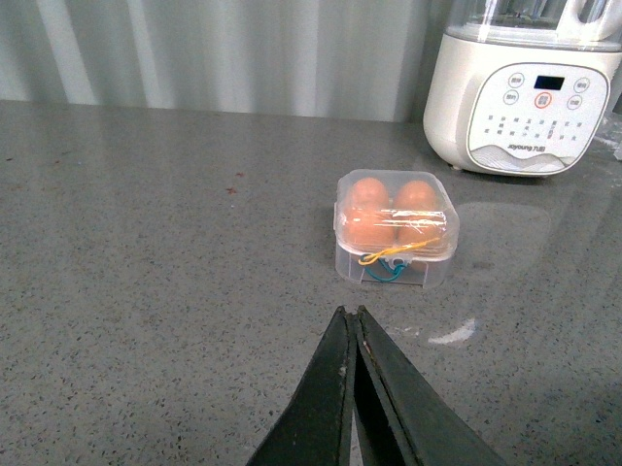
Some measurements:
Q: distance between the surface at <302, 308> and the surface at <344, 222>? Round it. -> approx. 8 cm
Q: distance between the surface at <115, 45> and the surface at <521, 79>? Round it. -> approx. 66 cm
Q: distance between the surface at <192, 135> and the surface at <406, 29>? Round it. -> approx. 41 cm
In terms of depth, which comes first from the camera: the surface at <564, 262> or the surface at <406, 29>? -> the surface at <564, 262>
which of the surface at <344, 222> and the surface at <192, 135> does the camera see from farther away -> the surface at <192, 135>
How far away from the viewer does the surface at <302, 308> sit? Round it. -> approx. 30 cm
